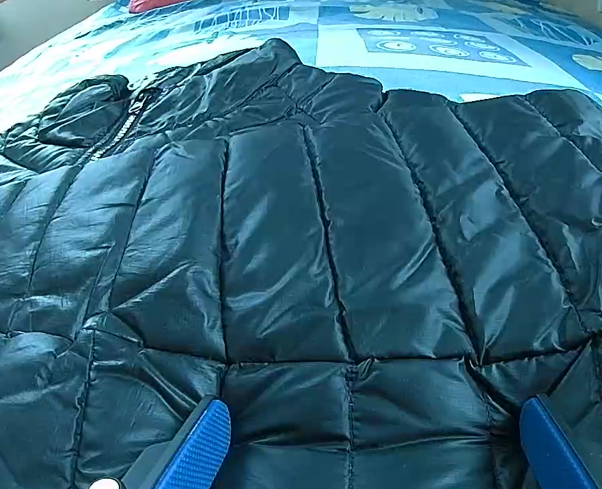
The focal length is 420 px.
### What is the depth value of the spot at pixel (182, 413)? No need to be exact.
10 cm

### Estimate the real-world distance between the spot at pixel (547, 74) and the spot at pixel (465, 290). No need to be exact.
33 cm

### Camera distance of the black puffer jacket at (309, 236)? No need to be exact. Answer 'N/A' if you can't see it.
13 cm

